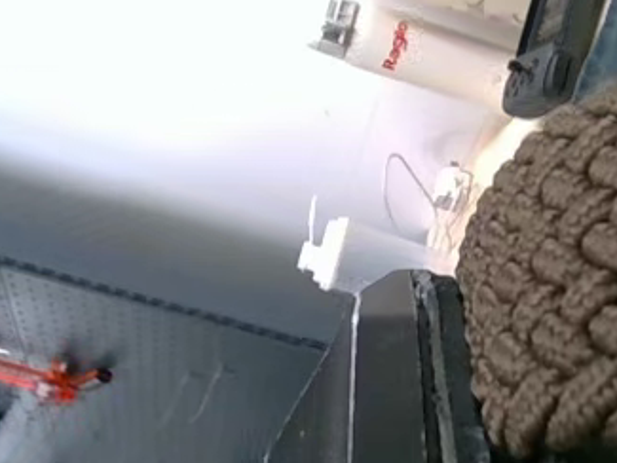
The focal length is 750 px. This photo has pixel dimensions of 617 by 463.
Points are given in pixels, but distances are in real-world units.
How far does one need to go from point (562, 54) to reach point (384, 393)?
530mm

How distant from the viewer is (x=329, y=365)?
7.2 cm

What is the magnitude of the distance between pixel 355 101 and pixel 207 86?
0.604 feet

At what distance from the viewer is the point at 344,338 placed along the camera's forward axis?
73 mm

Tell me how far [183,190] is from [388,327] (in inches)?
40.60

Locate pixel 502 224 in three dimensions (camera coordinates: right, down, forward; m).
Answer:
(0.018, -0.001, 0.067)

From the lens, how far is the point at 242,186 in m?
1.051

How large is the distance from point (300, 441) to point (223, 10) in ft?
2.771

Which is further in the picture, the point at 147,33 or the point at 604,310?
the point at 147,33

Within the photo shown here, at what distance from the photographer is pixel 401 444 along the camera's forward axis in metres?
0.060

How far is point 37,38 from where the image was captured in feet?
3.167

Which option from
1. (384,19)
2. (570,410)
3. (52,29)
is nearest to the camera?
(570,410)

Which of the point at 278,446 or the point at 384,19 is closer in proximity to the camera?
the point at 278,446

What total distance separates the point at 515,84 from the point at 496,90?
0.117 m

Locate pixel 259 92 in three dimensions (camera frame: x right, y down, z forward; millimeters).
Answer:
(-57, -167, 928)

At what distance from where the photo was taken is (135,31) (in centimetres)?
91.7

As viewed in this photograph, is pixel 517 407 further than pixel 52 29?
No

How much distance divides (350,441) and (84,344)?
4.234 ft

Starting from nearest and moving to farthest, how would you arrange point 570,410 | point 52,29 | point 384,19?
point 570,410 → point 384,19 → point 52,29

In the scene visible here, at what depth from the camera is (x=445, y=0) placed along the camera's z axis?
2.235 feet

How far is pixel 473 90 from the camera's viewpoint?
2.395 feet

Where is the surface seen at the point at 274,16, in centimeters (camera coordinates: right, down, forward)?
(-3.5, -23.7, 84.9)

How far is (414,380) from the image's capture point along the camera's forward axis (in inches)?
2.57
